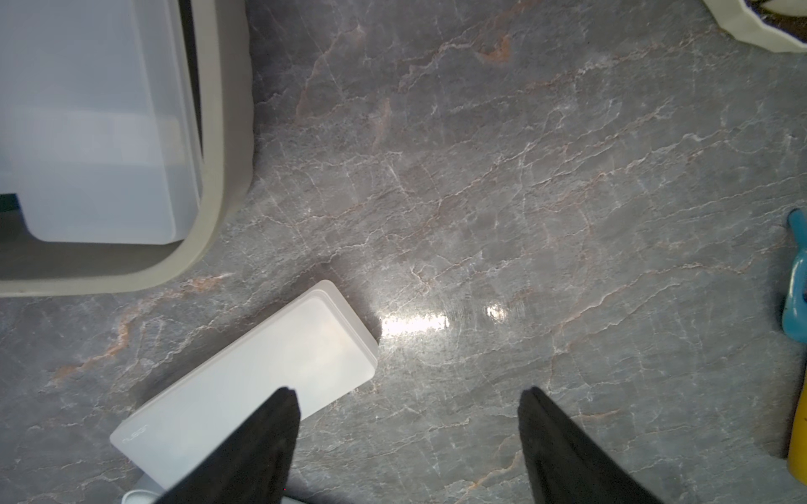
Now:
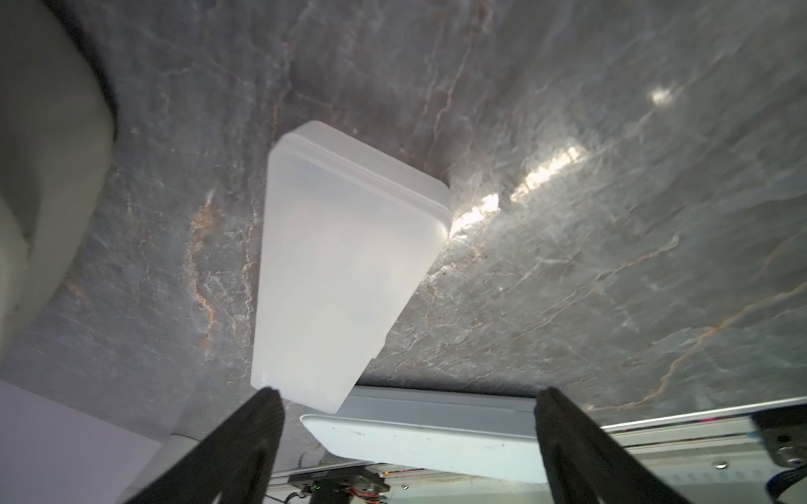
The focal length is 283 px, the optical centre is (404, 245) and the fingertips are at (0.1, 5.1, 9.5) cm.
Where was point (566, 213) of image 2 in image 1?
[426, 385]
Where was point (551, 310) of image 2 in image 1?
[398, 443]
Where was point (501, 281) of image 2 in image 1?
[379, 412]
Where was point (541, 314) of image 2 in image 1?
[392, 444]
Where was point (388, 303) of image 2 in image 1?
[313, 398]
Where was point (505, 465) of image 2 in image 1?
out of view
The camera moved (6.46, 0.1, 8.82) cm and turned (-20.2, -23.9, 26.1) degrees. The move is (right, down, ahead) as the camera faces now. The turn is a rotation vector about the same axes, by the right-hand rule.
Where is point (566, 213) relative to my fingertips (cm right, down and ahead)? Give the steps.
In image 1: (426, 385)
Lens distortion: small, but non-square pixels can throw off triangulation
Estimated depth ≈ 11.9 cm
Right of the camera = (x − centre x) × depth ÷ focal length = (566 − 404) × 11.9 ÷ 283 = 6.8 cm
Down from the camera = (y − centre y) × depth ÷ focal length = (213 − 245) × 11.9 ÷ 283 = -1.3 cm
From the fingertips = (right, down, depth) − fingertips = (6.8, -1.3, 11.9) − (0.1, 5.1, 9.5) = (6.7, -6.4, 2.4) cm
Would closing now pinch that exact spot? no
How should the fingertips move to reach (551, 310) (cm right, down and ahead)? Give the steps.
In image 1: (398, 443)
Lens distortion: small, but non-square pixels can throw off triangulation
Estimated depth ≈ 15.4 cm
Right of the camera ≈ 8.0 cm
Down from the camera ≈ 3.3 cm
From the fingertips = (right, down, depth) − fingertips = (8.0, 3.3, 15.4) − (0.1, 5.1, 9.5) = (7.9, -1.8, 5.9) cm
Would closing now pinch that exact spot? no
